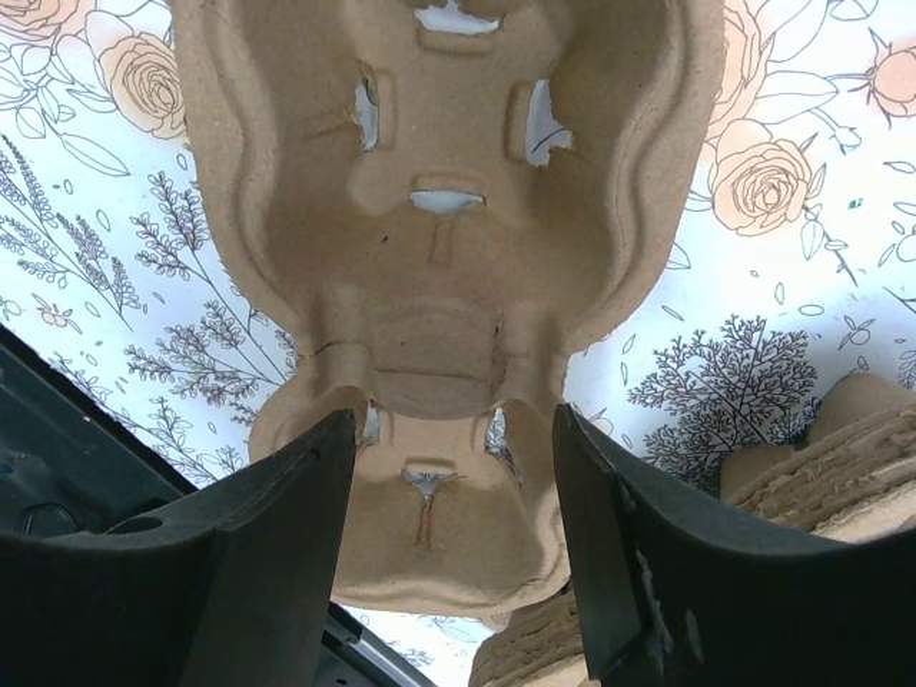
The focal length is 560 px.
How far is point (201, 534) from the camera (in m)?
0.068
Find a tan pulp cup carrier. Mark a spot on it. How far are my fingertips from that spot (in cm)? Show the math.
Where the fingertips would meet: pixel (453, 422), depth: about 14.9 cm
Tan pulp cup carrier: pixel (431, 322), depth: about 14.9 cm
Ahead = object depth - fingertip depth = 14.9 - 14.9 = 0.0 cm
Right of the fingertips: about -0.6 cm
Down from the fingertips: about -2.6 cm
Total distance = sqrt(ahead^2 + right^2 + down^2) = sqrt(0.0^2 + (-0.6)^2 + (-2.6)^2) = 2.7 cm
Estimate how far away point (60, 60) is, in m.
0.154
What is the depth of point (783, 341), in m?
0.181
